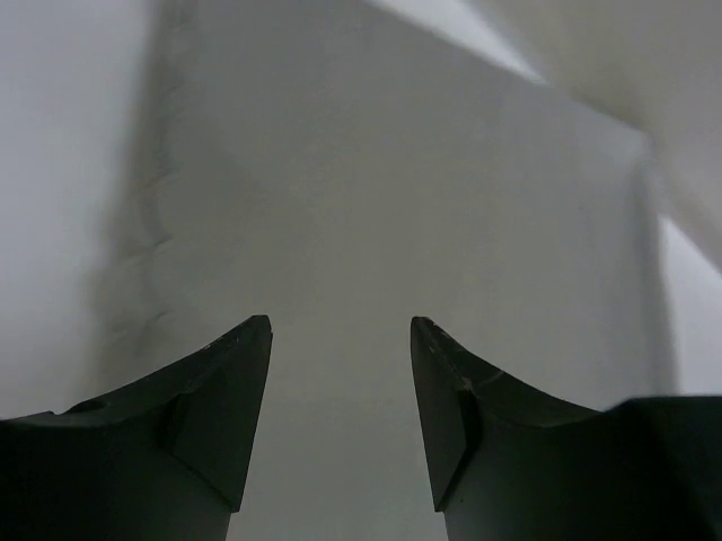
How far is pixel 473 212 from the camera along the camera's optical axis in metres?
0.34

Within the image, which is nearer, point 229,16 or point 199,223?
point 199,223

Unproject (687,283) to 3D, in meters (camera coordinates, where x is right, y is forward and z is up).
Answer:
(0.373, 0.503, -0.008)

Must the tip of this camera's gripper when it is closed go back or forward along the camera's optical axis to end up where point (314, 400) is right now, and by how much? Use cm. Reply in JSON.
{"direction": "forward", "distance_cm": 10.5}

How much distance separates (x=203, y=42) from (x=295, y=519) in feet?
0.90

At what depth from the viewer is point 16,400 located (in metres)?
0.19

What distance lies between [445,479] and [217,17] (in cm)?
27.8

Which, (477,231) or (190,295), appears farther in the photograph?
(477,231)

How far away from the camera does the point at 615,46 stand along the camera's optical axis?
0.37m

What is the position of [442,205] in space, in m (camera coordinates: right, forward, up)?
(0.058, 0.327, 0.053)

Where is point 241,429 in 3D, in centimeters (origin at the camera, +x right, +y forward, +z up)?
(-3.2, 11.4, -4.0)

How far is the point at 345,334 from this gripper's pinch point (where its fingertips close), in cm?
12.4

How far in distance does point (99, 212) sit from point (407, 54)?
0.24 meters

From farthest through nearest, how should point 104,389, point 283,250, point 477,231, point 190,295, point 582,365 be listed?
point 582,365 → point 477,231 → point 283,250 → point 190,295 → point 104,389

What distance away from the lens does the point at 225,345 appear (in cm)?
11.3

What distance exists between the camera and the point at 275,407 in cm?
24.3

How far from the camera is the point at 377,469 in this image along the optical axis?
0.880ft

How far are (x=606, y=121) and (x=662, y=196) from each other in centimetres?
12.0

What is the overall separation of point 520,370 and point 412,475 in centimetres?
12.2

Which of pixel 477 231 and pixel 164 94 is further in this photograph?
pixel 477 231

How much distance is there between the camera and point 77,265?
0.675ft

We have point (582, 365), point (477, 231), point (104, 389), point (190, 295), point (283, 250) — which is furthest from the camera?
point (582, 365)

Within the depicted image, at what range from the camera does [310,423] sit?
9.90 inches

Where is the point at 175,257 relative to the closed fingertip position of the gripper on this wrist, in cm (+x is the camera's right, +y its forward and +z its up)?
(-9.2, 7.9, 2.6)

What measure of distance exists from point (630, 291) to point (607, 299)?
0.137 ft

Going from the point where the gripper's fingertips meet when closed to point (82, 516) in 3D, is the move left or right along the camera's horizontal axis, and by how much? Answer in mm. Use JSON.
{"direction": "left", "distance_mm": 29}

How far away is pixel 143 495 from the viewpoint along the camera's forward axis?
6.3cm
